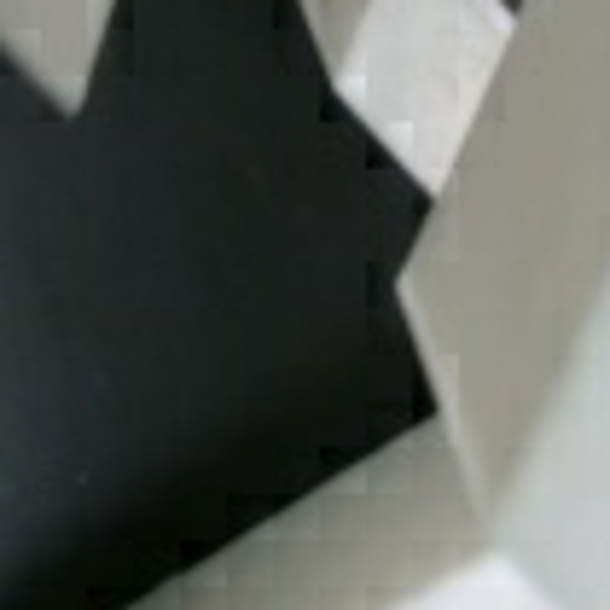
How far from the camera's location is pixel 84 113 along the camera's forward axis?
17.6cm

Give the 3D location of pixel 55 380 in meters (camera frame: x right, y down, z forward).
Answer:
(-0.053, 0.009, 0.190)

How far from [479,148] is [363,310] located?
9.5 cm

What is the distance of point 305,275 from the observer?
19.1 cm

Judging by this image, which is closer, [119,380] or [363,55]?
[363,55]

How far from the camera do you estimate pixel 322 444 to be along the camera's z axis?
7.93 inches

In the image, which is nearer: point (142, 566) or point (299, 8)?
point (299, 8)

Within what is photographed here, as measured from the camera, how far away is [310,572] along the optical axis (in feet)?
0.630

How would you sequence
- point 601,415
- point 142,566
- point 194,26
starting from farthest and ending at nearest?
point 142,566 > point 194,26 > point 601,415

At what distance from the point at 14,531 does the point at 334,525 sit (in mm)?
70

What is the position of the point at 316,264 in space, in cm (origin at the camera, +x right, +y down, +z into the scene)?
(0.2, -0.5, 19.0)

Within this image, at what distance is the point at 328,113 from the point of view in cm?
18.3

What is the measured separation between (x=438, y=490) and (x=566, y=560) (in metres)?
0.103

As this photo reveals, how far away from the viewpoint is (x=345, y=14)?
0.506 feet

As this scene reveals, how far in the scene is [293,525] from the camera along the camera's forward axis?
0.201 metres

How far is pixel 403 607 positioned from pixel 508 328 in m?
0.094

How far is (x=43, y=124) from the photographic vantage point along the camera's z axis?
17.5cm

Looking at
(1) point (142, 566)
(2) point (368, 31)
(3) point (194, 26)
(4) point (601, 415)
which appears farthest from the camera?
(1) point (142, 566)

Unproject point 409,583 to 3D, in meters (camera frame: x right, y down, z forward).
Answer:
(0.020, 0.030, 0.181)

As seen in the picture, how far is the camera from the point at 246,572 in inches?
7.81

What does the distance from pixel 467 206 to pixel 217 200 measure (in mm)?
92

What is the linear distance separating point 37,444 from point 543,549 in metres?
0.132

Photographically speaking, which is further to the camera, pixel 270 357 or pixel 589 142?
pixel 270 357
